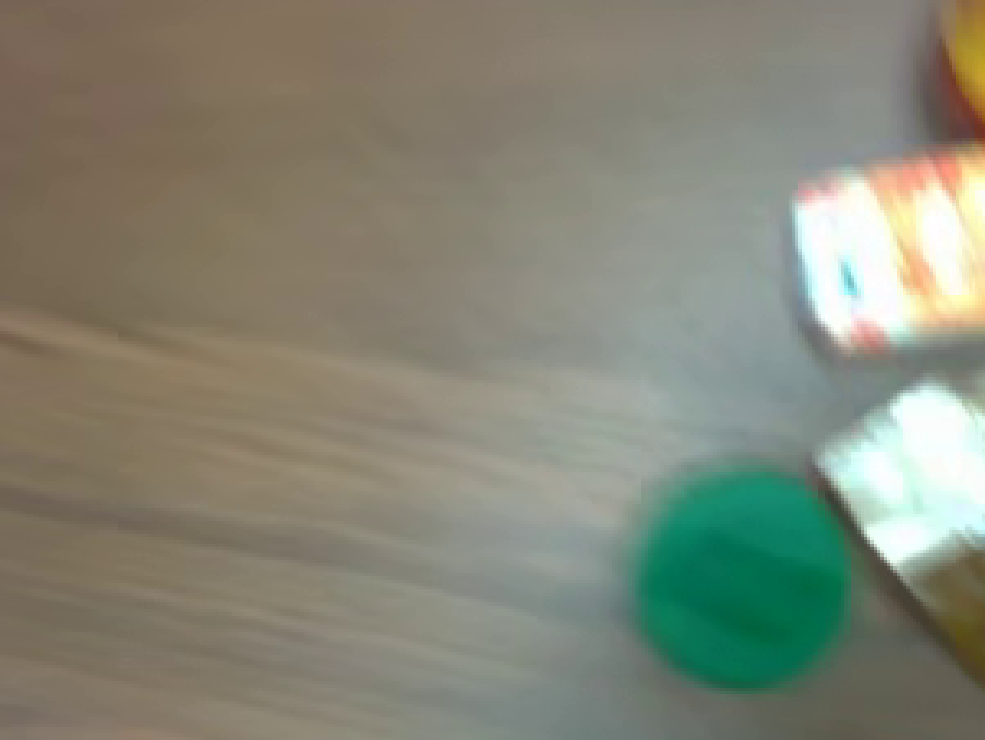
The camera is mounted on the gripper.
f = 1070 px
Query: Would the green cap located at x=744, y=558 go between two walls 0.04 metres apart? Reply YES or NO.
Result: NO
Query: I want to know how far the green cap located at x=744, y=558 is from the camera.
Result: Somewhere near 318 millimetres.
